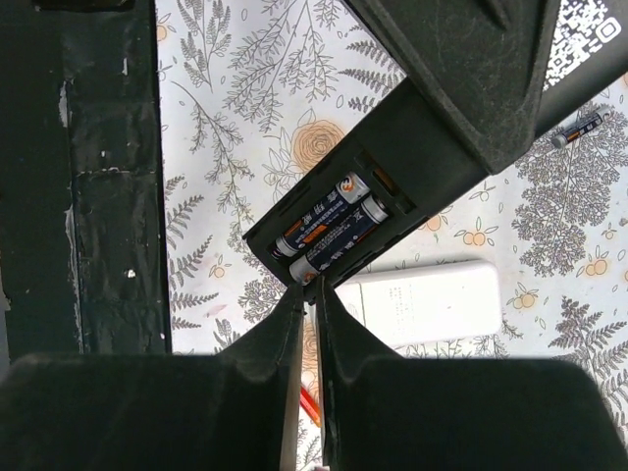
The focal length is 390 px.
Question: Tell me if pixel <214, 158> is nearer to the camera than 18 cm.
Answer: nope

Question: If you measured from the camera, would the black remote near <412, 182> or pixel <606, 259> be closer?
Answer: the black remote near <412, 182>

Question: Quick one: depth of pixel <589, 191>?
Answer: approximately 28.2 cm

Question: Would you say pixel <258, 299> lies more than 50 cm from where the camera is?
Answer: nope

